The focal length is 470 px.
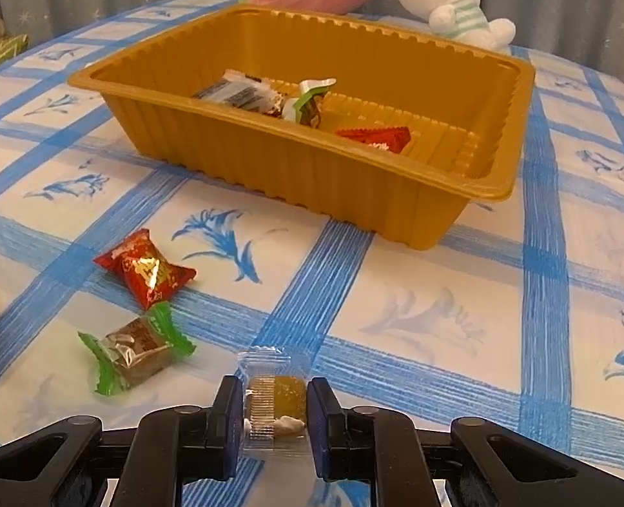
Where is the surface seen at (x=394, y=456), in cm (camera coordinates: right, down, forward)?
(1.4, 3.4, 7.6)

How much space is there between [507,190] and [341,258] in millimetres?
93

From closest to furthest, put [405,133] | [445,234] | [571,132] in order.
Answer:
[445,234] < [405,133] < [571,132]

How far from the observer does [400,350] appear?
0.671ft

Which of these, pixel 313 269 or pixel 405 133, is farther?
pixel 405 133

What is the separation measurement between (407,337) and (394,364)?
1.7cm

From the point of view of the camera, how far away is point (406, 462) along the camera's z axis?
7.4cm

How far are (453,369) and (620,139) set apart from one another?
382 millimetres

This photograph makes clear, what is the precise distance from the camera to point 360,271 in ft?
0.793

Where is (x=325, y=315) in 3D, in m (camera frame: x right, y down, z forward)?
(0.006, 0.028, 0.217)

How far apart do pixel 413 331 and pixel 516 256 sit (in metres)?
0.092

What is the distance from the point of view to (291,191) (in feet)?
0.889

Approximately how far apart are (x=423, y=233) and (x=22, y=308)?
0.206 m

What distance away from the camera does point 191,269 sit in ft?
0.729

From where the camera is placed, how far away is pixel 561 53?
658 mm

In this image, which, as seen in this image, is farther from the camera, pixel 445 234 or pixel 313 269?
pixel 445 234

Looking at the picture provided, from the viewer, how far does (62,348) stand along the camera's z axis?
0.189 metres

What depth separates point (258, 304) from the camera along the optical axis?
0.219 m

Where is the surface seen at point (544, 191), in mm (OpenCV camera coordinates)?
(168, -45, 317)

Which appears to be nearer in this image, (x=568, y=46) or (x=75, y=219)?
(x=75, y=219)

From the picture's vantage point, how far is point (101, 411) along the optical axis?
0.552 feet

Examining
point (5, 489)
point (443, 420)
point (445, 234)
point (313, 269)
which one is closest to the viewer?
point (5, 489)

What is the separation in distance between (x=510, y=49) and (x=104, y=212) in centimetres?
61.7
